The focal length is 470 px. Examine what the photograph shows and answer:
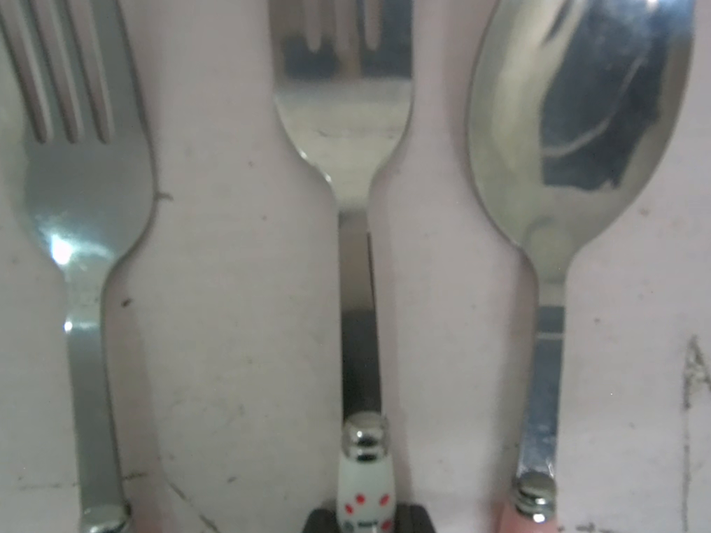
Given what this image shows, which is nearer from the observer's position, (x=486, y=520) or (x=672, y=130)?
(x=672, y=130)

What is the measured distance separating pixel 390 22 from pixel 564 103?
31mm

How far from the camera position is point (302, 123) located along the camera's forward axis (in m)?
0.079

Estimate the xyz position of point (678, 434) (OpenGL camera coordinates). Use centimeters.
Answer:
(6.8, -3.3, -9.7)

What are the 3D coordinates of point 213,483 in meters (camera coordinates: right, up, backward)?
(-0.027, -0.040, -0.092)

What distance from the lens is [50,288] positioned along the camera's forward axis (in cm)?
8.3

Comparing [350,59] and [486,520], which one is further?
[486,520]

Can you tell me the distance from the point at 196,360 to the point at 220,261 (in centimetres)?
1.8

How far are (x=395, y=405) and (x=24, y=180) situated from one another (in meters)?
0.074

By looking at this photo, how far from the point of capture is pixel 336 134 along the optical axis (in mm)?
80

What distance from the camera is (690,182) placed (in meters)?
0.086

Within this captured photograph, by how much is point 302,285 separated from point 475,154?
3.7cm

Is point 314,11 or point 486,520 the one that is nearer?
point 314,11

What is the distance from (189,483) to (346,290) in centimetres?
4.7

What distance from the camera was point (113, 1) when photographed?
0.073 metres

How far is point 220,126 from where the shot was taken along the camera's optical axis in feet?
0.259

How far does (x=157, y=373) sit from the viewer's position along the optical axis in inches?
3.41

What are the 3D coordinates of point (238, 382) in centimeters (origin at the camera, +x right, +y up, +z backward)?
(-2.2, -2.0, -8.8)

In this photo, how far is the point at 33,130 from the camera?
7.7 centimetres

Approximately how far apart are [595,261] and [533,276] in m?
0.012

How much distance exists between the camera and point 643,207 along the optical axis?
0.284 feet
